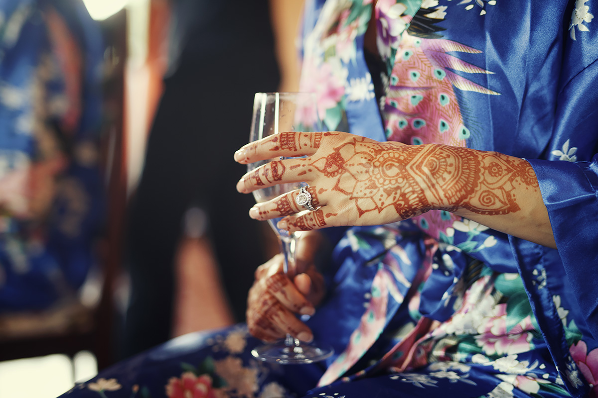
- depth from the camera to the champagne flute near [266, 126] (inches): 18.2
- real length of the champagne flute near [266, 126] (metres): 0.220
